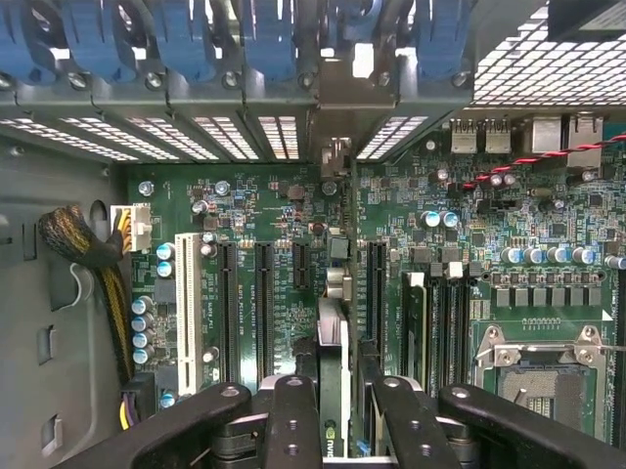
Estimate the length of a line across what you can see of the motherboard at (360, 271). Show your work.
Real size ≈ 27.6 cm
Opposite edges: (133, 254), (619, 292)
Size in pixels = √((619 − 133)² + (292 − 254)²) = 487 px
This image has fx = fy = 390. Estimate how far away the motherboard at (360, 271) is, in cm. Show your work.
Depth = focal length × real size / size in pixels = 390 × 27.6 / 487 = 22.1 cm
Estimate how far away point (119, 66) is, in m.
0.094
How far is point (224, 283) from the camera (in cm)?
21.3
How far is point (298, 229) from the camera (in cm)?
21.4
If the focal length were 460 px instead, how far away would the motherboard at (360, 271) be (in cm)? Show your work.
Depth = focal length × real size / size in pixels = 460 × 27.6 / 487 = 26.1 cm
